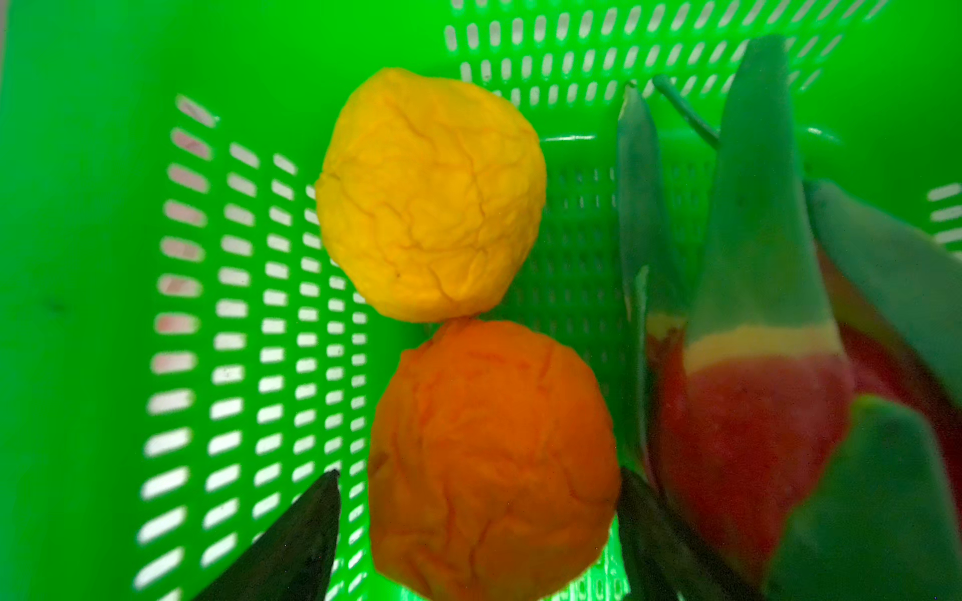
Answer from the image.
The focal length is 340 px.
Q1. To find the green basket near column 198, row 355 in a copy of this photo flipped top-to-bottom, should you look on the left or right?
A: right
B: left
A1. B

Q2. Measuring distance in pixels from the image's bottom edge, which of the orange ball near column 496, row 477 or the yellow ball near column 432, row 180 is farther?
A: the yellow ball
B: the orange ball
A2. A

